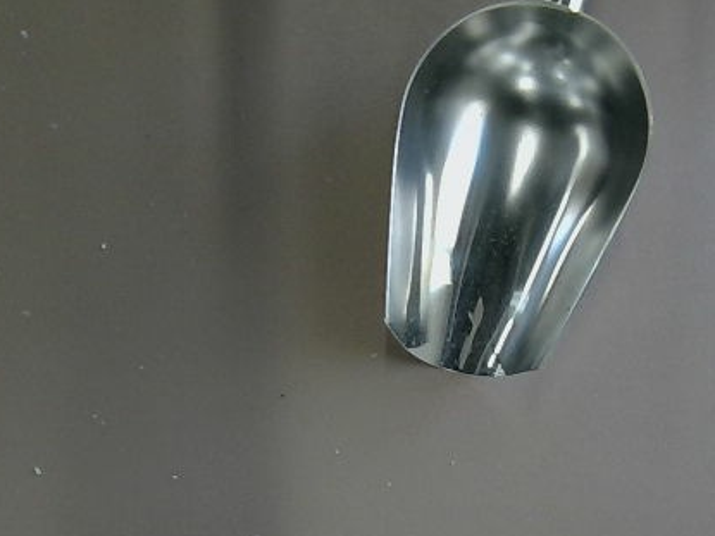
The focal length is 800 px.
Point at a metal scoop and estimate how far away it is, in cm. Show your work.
Position in the image: (510, 181)
Opposite edges: (500, 374), (534, 0)
Apparent size = sqrt((534 - 500)**2 + (374 - 0)**2) = 376 px
Real size ~ 14.4 cm
Depth = focal length * real size / apparent size = 800 * 14.4 / 376 = 30.6 cm
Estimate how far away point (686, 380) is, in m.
0.35
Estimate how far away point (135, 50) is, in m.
0.33
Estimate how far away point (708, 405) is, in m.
0.35
